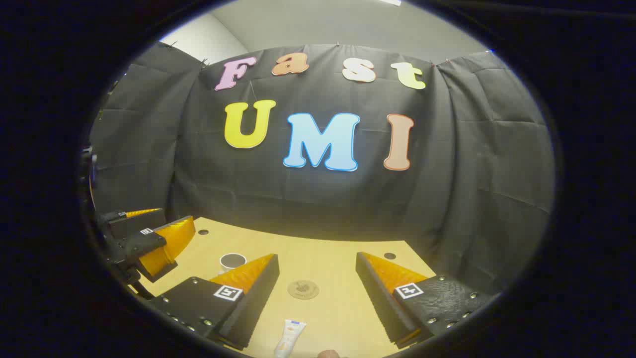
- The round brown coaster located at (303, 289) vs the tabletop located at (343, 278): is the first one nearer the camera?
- Yep
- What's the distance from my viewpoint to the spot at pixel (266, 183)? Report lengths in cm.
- I'd estimate 79.6 cm.
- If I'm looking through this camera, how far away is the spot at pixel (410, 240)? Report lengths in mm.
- Its depth is about 728 mm.
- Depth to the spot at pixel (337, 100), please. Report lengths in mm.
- I'd estimate 733 mm.
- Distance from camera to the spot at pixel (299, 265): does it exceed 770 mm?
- Nope
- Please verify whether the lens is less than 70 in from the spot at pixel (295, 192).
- Yep
